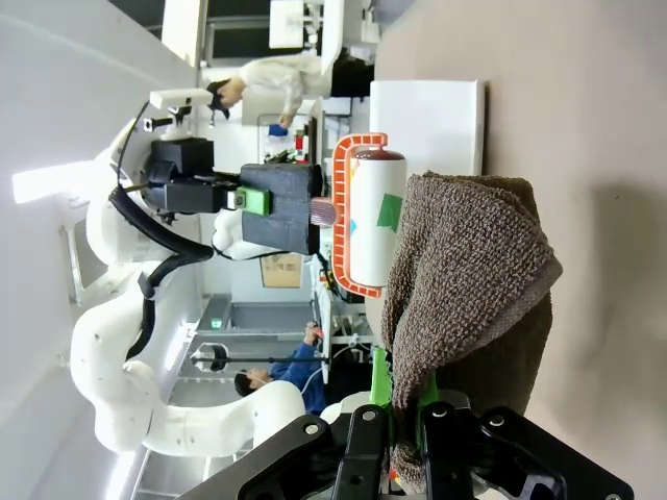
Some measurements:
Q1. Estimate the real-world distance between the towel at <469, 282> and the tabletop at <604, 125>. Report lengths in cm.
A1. 15.7 centimeters

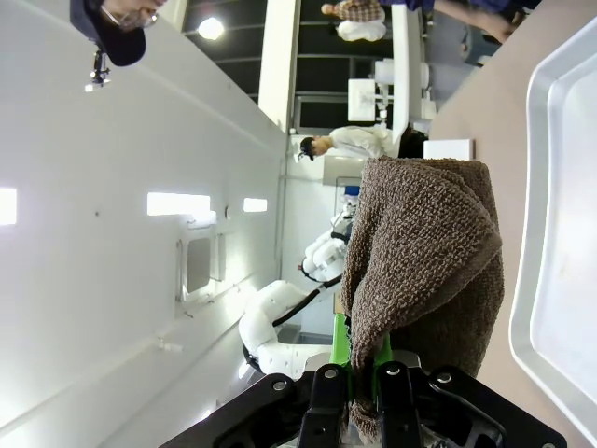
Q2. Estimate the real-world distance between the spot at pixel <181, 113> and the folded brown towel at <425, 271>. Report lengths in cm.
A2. 311.2 centimeters

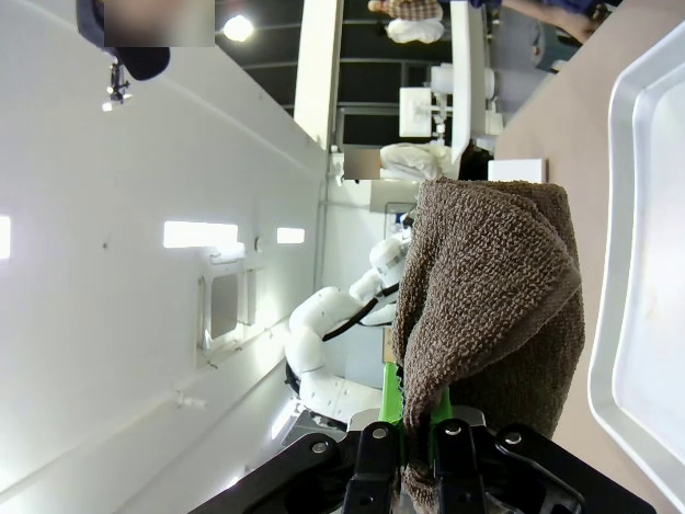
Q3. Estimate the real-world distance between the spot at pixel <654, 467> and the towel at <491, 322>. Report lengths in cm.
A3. 27.3 centimeters

